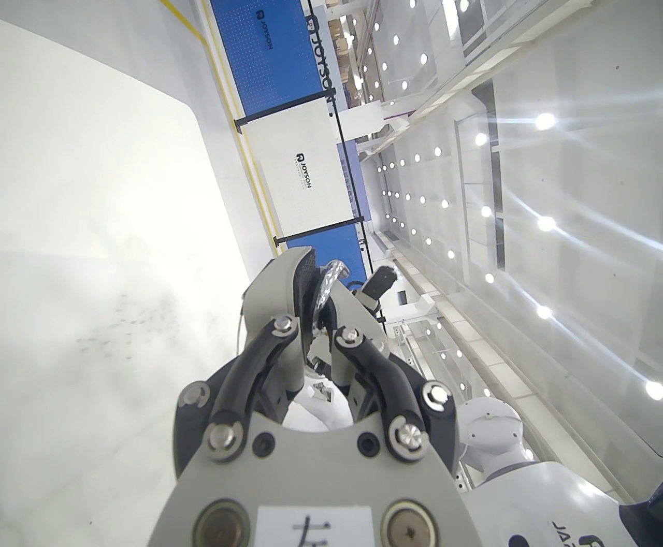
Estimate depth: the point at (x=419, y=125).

approximately 8.2 m

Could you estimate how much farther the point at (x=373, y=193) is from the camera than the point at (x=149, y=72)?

approximately 8.5 m

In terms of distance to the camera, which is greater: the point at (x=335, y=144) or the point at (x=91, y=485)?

the point at (x=335, y=144)

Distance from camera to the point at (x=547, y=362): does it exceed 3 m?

yes

